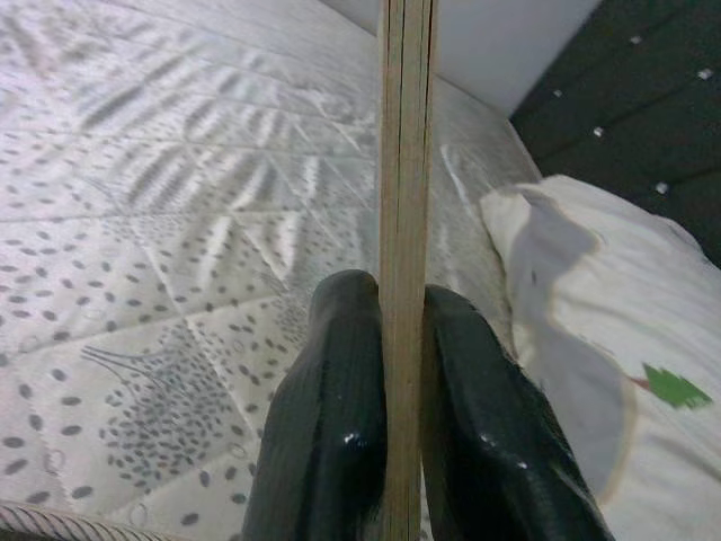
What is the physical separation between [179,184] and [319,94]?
16.44 inches

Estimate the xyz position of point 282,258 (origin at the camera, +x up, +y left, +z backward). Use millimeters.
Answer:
(11, 80, -427)

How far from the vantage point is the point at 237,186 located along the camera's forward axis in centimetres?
46.6

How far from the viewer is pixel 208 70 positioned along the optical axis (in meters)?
0.61

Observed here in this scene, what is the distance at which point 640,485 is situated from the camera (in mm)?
326

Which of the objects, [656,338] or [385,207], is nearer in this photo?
[385,207]

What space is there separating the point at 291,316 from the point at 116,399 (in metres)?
0.15

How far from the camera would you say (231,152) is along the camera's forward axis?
50.3 centimetres

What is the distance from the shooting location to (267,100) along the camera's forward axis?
0.64 meters

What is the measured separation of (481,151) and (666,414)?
0.80 meters

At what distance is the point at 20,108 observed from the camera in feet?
1.26

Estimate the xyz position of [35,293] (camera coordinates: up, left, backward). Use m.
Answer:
(-0.014, 0.207, -0.281)

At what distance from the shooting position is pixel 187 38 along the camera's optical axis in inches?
25.47

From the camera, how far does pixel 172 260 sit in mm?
355

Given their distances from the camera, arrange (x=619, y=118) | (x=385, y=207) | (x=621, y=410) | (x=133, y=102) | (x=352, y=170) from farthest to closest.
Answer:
(x=619, y=118)
(x=352, y=170)
(x=133, y=102)
(x=621, y=410)
(x=385, y=207)

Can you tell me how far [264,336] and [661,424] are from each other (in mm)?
308

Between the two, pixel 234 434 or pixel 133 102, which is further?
pixel 133 102

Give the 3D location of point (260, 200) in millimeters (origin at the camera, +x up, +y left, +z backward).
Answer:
(73, 112, -474)

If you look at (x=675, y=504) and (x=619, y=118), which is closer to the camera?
(x=675, y=504)

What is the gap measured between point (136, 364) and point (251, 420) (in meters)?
0.08

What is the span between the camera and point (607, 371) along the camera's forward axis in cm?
39.4

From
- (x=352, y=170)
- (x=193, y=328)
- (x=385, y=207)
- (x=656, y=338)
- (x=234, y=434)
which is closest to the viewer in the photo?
(x=385, y=207)

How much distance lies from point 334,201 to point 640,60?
88.1cm
